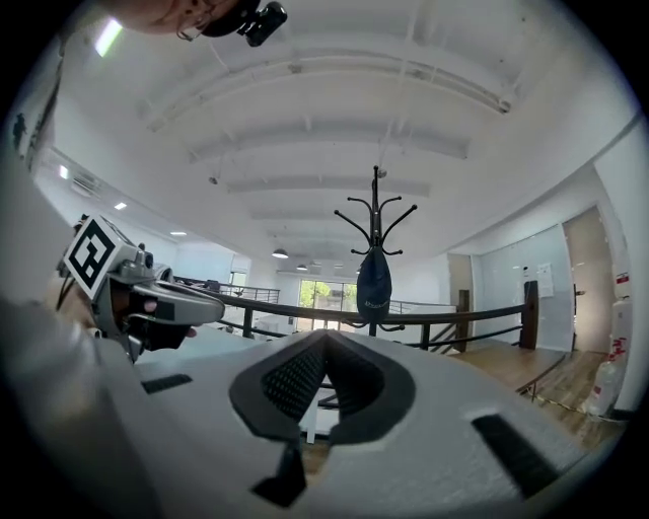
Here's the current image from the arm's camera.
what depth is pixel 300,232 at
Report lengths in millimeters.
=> Around 5606 mm.
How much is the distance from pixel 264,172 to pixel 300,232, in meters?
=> Around 2.710 m.
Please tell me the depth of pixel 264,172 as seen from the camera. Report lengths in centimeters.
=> Around 316.2 cm.
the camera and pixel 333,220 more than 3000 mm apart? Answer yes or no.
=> Yes.
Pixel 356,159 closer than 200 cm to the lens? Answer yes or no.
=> No.
